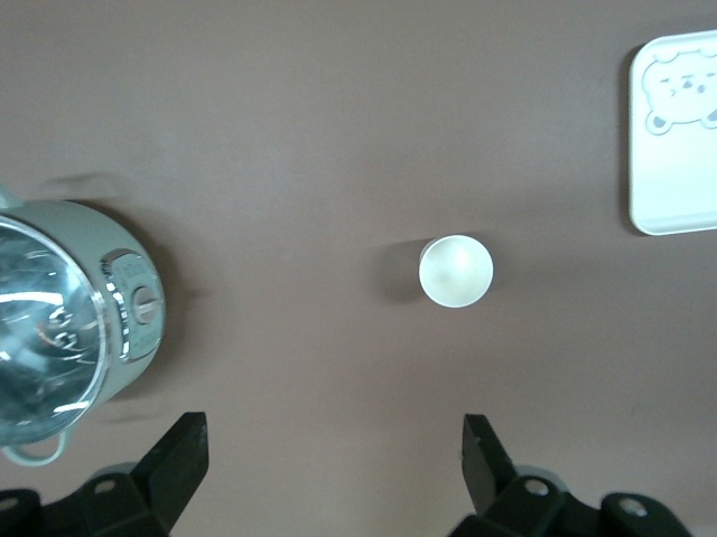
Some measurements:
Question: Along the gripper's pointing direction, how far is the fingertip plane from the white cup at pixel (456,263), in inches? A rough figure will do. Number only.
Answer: 15

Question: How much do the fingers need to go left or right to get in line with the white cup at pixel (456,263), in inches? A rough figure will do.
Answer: right by 5

